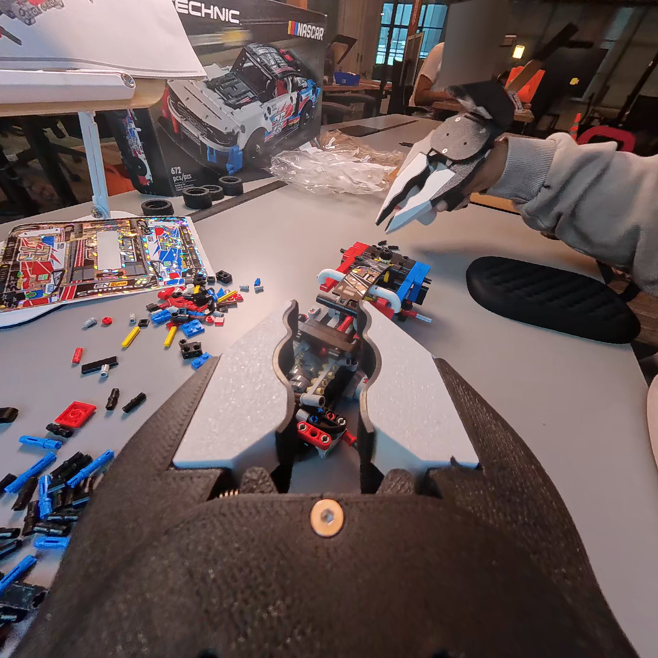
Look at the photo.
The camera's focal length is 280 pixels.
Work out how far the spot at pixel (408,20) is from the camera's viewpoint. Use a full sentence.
The spot at pixel (408,20) lies at roughly 4.836 meters from the camera.
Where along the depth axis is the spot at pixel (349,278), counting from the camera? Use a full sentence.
The distance from the camera to the spot at pixel (349,278) is 0.227 meters.
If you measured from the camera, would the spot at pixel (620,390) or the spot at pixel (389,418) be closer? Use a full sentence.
Between the spot at pixel (620,390) and the spot at pixel (389,418), the lens is nearest to the spot at pixel (389,418).
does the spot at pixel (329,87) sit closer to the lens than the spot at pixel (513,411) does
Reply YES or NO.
NO
